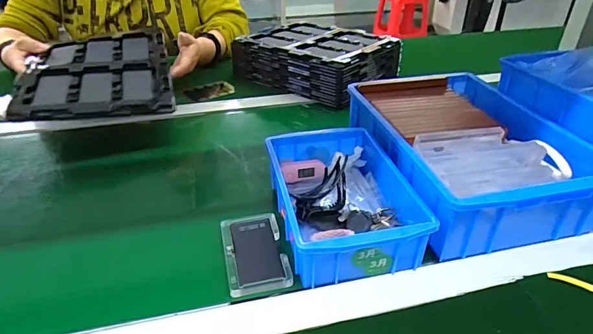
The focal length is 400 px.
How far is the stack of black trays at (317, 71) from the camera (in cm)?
82.6
